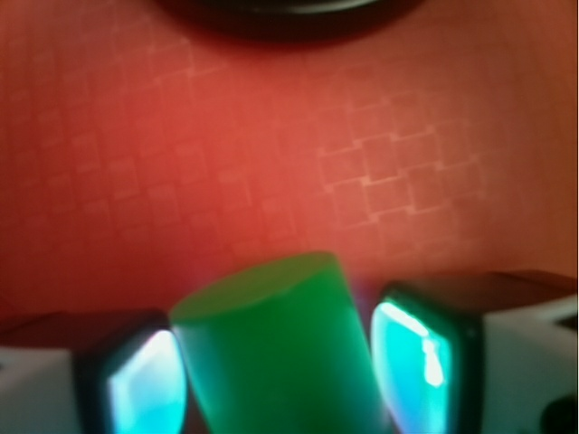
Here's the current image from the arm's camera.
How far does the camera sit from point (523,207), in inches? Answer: 2.6
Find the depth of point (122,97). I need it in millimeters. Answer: 70
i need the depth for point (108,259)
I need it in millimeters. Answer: 70
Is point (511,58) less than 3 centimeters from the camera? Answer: nope
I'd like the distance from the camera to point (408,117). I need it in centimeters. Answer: 6.8
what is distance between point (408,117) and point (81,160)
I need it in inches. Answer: 3.1
